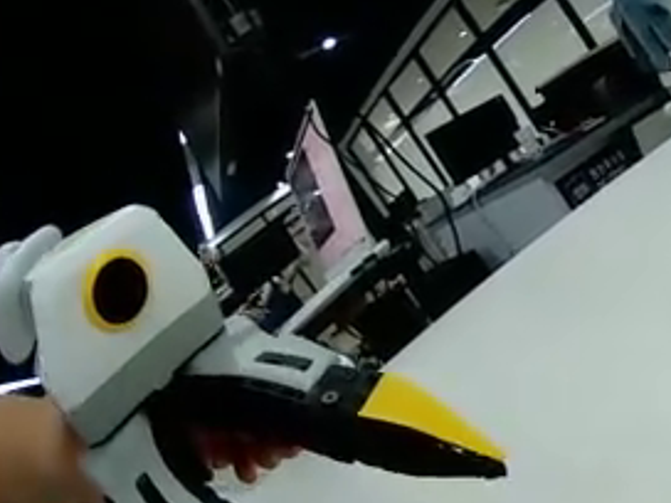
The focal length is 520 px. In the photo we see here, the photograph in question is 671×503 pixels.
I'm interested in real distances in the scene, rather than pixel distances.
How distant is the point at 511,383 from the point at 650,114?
2.182 m

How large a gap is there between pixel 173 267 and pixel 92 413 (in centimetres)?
6.1

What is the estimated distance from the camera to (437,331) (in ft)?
2.006

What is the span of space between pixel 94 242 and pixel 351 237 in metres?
0.651

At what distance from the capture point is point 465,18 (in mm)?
4141

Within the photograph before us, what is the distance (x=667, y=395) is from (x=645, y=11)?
94.22 inches

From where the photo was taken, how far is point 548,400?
0.276m

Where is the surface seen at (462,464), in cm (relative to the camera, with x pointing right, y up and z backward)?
(3.6, -6.4, -14.4)

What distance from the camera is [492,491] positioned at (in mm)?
233

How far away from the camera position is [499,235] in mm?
2358

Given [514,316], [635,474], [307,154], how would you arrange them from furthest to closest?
[307,154] > [514,316] > [635,474]

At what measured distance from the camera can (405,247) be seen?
0.816 meters

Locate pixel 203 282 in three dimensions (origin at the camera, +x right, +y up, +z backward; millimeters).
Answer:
(-53, -10, -206)

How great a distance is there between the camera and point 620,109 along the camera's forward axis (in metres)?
2.051

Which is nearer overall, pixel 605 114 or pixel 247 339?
pixel 247 339

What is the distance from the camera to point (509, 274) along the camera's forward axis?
2.073 feet

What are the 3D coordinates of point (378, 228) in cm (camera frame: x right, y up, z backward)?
(6.3, 3.4, -77.1)

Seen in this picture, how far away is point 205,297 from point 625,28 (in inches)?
99.46

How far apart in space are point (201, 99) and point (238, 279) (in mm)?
3028

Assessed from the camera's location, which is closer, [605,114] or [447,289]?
[605,114]

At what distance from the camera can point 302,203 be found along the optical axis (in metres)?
1.020

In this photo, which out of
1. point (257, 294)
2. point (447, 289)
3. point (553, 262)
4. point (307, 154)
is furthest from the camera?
point (257, 294)

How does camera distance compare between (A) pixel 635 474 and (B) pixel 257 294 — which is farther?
(B) pixel 257 294
